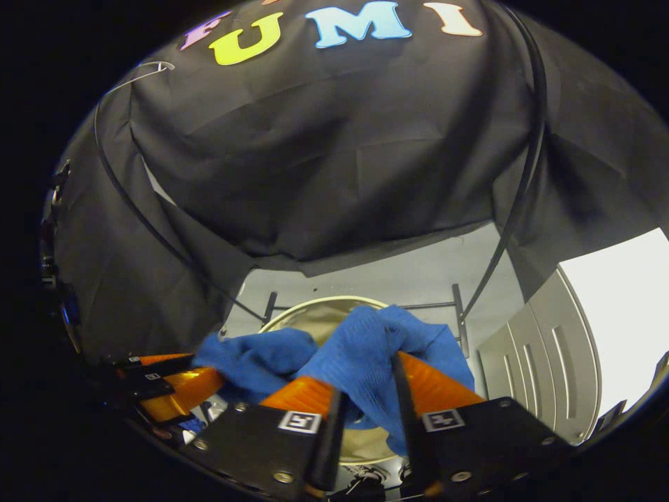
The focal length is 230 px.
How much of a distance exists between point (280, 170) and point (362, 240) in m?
0.537

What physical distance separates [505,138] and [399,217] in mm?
645

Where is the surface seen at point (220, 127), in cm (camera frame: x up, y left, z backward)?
(50.6, 44.6, -62.3)

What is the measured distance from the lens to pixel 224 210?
0.931 m

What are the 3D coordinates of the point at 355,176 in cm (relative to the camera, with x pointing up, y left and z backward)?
(32.6, -7.3, -80.9)

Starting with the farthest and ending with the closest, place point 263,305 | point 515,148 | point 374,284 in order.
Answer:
1. point 263,305
2. point 374,284
3. point 515,148

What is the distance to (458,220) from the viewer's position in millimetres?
1006

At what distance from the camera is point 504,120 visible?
53.1 cm

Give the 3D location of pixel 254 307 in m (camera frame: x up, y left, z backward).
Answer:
(-0.385, 0.505, -1.270)

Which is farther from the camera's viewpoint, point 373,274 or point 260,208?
point 373,274

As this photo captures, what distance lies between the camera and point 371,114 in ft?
1.998

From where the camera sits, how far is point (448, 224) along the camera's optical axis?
102.1cm

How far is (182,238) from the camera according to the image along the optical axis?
3.225ft

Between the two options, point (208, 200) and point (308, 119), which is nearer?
point (308, 119)

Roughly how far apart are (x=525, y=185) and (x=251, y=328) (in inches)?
54.44

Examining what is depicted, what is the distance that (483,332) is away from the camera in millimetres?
739

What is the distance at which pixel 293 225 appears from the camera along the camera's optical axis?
1.017 m

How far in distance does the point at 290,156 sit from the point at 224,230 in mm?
554

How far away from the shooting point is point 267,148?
2.343 feet

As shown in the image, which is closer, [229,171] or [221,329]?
[229,171]

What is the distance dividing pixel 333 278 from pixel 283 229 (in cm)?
39.1

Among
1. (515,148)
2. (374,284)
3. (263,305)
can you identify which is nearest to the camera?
(515,148)

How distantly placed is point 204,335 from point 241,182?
0.953 m
